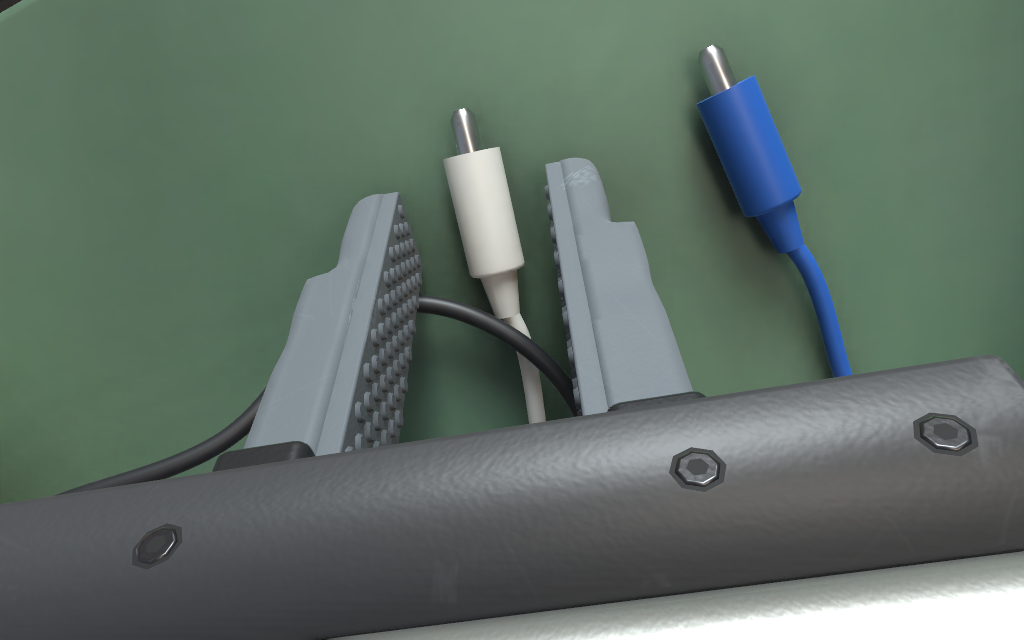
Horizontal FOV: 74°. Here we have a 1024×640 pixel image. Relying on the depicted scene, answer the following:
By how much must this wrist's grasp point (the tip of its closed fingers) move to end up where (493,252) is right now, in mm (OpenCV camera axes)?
(3, 8, -6)

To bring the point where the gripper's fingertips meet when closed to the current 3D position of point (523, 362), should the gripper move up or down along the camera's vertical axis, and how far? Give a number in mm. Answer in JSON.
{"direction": "down", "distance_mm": 32}

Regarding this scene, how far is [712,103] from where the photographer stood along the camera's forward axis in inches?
5.38

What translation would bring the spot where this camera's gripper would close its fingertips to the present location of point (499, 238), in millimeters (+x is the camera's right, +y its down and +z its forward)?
(4, 6, -7)

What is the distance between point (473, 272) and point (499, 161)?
24 millimetres

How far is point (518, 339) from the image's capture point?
0.490 ft

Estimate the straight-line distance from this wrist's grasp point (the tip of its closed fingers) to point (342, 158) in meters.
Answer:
0.034

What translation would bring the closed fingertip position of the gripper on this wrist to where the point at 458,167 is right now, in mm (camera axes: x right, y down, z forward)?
(-4, -9, -10)

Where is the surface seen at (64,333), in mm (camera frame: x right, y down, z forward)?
(-109, 3, 167)

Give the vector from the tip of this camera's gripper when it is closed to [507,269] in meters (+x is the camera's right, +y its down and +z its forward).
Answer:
(0.006, 0.012, -0.005)

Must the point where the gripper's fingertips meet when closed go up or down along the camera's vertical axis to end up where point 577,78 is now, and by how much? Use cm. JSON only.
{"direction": "up", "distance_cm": 2.9}

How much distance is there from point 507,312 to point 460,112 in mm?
43

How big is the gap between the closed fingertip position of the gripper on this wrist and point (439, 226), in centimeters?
1.1

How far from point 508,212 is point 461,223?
10 millimetres

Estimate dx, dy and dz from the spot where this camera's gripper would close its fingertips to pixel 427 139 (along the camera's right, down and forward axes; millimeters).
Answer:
(-12, -17, 1)

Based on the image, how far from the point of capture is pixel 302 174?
155 millimetres

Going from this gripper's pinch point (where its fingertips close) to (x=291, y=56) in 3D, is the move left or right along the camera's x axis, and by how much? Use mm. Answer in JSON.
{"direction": "left", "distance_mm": 41}

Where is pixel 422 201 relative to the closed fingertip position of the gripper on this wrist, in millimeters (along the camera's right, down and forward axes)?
(-13, -4, 4)

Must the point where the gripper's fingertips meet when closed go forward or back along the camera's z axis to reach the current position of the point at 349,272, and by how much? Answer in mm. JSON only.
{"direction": "back", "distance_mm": 30}

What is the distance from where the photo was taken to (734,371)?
160mm
